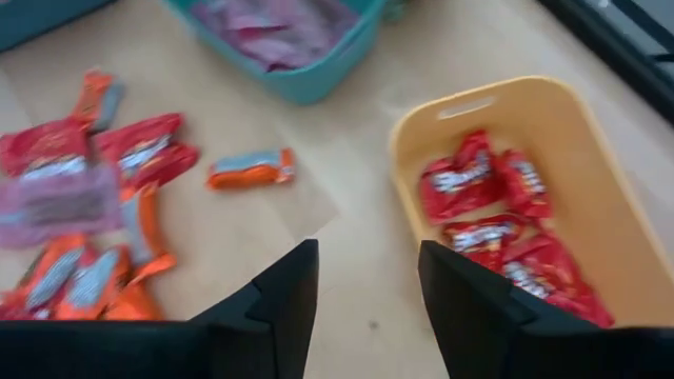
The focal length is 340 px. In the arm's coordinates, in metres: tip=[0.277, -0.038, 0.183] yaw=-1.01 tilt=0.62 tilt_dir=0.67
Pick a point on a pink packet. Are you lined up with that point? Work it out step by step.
Pink packet: pixel (55, 205)
Spot straight below the gripper: (367, 269)
Offset right in the image ≈ -0.287 m
Offset up in the image ≈ 0.055 m
Image right, in the arm's axes = (cos(yaw), sin(yaw)) = (cos(-1.01), sin(-1.01)) = (0.532, -0.847)
Image up, in the arm's axes = (-sin(yaw), cos(yaw)) = (0.847, 0.532)
Move = offset right × image right + offset up × image up = -0.287 × (0.532, -0.847) + 0.055 × (0.847, 0.532) = (-0.106, 0.272) m
Target = tip + move = (0.277, -0.038) + (-0.106, 0.272) = (0.171, 0.234) m
Length of the move = √((-0.106)² + 0.272²) = 0.292 m
Lined up (within 0.02 m)? 0.292 ≥ 0.02, so no
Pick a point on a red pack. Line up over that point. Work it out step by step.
Red pack: pixel (459, 184)
Spot straight below the gripper: (367, 269)
Offset right in the image ≈ 0.079 m
Offset up in the image ≈ 0.070 m
Image right, in the arm's axes = (cos(yaw), sin(yaw)) = (cos(-1.01), sin(-1.01)) = (0.532, -0.847)
Image up, in the arm's axes = (-sin(yaw), cos(yaw)) = (0.847, 0.532)
Move = offset right × image right + offset up × image up = 0.079 × (0.532, -0.847) + 0.070 × (0.847, 0.532) = (0.101, -0.030) m
Target = tip + move = (0.277, -0.038) + (0.101, -0.030) = (0.378, -0.068) m
Length of the move = √(0.101² + (-0.030)²) = 0.105 m
Lined up already (within 0.02 m)? 0.105 ≥ 0.02, so no
